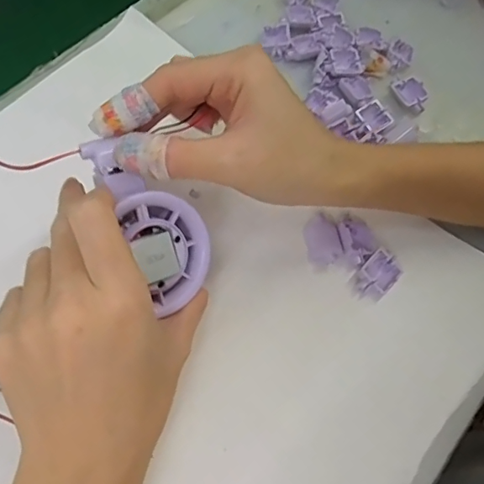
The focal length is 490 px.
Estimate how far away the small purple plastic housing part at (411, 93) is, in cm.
33.6
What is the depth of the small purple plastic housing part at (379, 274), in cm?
27.6
